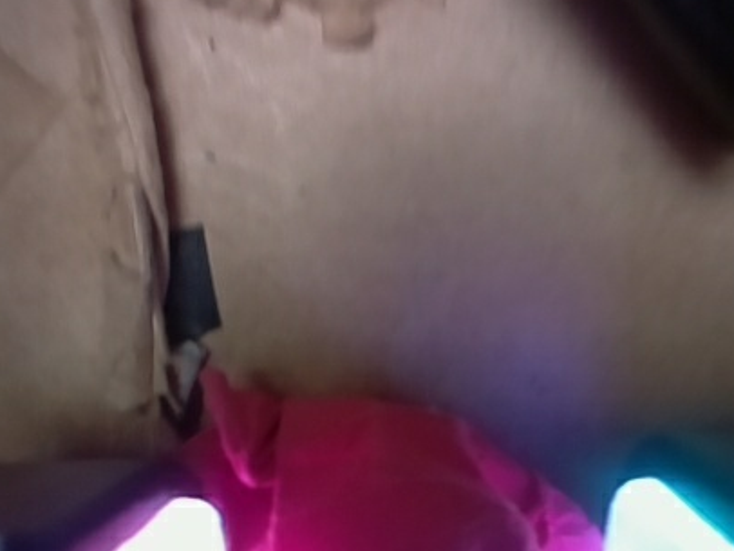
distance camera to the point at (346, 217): 71 mm
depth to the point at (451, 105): 68 mm
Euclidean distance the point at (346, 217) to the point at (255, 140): 14 mm
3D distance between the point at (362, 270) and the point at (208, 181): 22 mm
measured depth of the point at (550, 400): 74 mm
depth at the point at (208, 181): 73 mm
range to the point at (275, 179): 72 mm
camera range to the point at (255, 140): 71 mm
